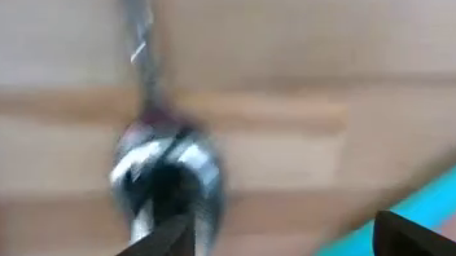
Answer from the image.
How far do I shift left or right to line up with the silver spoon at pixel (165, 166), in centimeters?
4.0 cm to the left
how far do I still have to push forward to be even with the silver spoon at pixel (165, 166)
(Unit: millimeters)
42 mm
